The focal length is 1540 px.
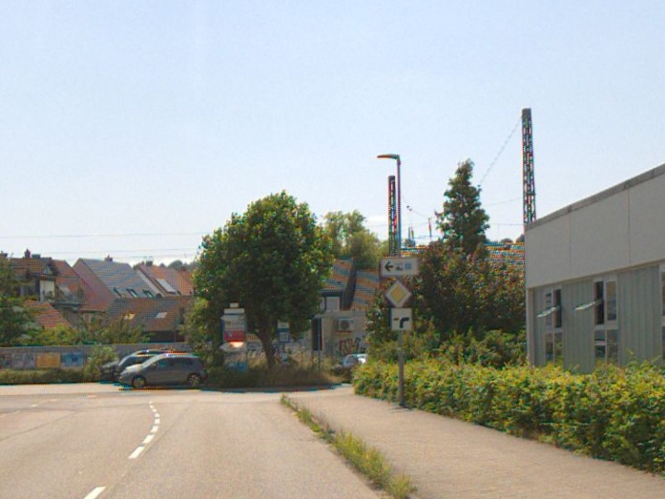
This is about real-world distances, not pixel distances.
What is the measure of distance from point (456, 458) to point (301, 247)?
54223 millimetres

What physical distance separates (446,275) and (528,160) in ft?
86.9

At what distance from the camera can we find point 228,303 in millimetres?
74712

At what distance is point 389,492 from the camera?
1796cm

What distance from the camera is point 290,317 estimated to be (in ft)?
247

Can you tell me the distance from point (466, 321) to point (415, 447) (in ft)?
106

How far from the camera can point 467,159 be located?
204 ft

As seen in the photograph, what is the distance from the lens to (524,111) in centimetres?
8095

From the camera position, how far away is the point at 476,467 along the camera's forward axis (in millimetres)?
19440

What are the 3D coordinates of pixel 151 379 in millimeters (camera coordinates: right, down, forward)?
(-8554, 5834, 72334)

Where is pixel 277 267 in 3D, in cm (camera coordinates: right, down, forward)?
(-269, 85, 7424)

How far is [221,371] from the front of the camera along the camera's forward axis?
73530 millimetres

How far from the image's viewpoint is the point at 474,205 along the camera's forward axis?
62176 mm

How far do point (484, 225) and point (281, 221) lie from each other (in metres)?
16.0

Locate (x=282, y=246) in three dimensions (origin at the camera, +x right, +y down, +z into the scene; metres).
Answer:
(-2.42, -0.11, 74.81)

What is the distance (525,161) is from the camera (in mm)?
80843

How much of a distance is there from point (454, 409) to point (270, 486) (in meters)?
14.9
